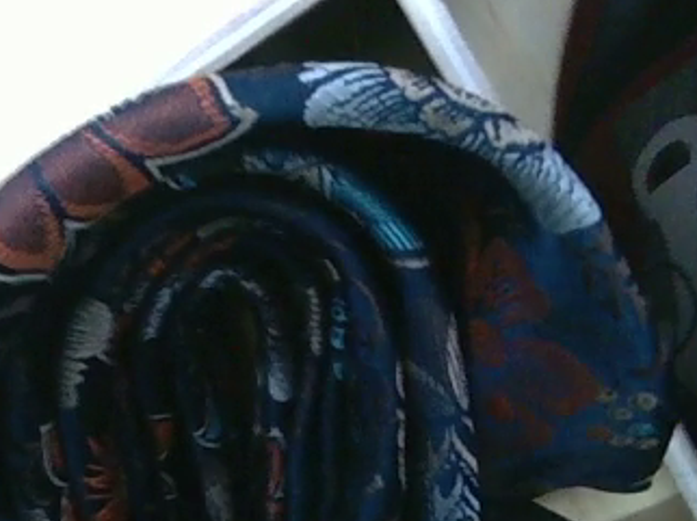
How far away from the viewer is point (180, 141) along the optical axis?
0.243 ft

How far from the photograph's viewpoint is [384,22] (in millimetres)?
119

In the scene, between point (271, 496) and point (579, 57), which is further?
point (579, 57)

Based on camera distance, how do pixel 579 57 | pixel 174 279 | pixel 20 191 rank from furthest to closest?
1. pixel 579 57
2. pixel 174 279
3. pixel 20 191

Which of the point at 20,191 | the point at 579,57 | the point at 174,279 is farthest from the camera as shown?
the point at 579,57

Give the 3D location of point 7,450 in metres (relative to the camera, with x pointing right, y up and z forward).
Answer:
(-0.037, -0.021, 0.089)

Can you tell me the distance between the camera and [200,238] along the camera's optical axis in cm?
9.2

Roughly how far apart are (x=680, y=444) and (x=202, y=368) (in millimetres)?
58

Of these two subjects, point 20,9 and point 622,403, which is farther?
point 20,9

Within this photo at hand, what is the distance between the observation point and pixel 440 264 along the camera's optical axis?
9.5 cm

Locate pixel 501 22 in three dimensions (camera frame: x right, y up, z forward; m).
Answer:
(0.022, 0.034, 0.130)

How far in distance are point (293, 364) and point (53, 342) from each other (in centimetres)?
2.8

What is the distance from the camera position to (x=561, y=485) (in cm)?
9.9

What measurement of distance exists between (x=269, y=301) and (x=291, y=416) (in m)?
0.014

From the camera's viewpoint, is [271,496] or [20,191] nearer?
[20,191]

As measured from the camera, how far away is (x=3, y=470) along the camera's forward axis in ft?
0.293

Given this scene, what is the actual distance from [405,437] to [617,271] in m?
0.028

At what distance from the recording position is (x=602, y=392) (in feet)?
0.314

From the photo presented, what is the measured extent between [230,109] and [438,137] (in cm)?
1.9

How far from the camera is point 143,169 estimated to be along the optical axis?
7.4cm

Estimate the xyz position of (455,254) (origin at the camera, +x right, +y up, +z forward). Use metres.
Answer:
(0.012, 0.001, 0.095)

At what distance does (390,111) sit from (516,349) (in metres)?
0.034

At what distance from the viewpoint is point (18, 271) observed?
0.075 meters
